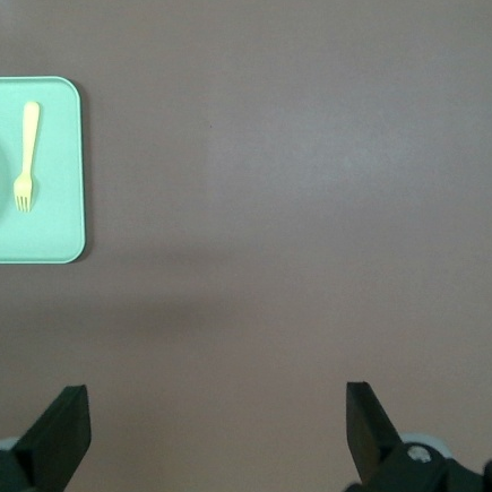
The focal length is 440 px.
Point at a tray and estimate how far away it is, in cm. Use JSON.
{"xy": [46, 234], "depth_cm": 63.6}
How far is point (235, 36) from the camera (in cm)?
61.0
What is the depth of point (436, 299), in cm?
63.7
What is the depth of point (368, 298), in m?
0.638
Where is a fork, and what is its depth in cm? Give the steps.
Location: (32, 110)
Opposite edges: (21, 210), (30, 102)
Size in pixels = sqrt((30 - 21)^2 + (210 - 102)^2) = 108 px
Physical size ≈ 15.5 cm
Distance from the camera = focal length * physical size / size in pixels = 440 * 15.5 / 108 = 63.1 cm
